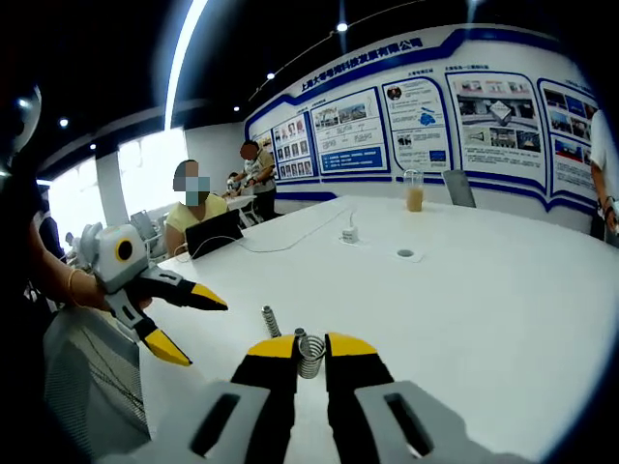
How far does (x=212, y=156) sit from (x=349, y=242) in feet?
15.64

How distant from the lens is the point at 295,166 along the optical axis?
11.192 ft

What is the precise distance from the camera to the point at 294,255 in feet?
1.80

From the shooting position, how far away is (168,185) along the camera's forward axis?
3.60m

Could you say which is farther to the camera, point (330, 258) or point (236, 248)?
point (236, 248)

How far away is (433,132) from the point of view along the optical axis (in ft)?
5.11

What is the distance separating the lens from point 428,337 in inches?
8.71

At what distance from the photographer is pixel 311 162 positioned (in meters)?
3.08

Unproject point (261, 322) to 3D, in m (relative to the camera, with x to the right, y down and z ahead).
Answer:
(-0.086, 0.140, 0.314)

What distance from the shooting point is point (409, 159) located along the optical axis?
74.72 inches

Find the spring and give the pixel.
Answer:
[309,357]

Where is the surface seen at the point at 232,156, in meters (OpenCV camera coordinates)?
(-1.963, -2.034, 4.420)

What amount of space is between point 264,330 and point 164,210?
15.608 feet

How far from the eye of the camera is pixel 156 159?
325.0 centimetres

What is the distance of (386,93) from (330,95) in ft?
2.85

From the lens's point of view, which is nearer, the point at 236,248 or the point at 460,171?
the point at 236,248

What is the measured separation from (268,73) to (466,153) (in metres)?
2.93
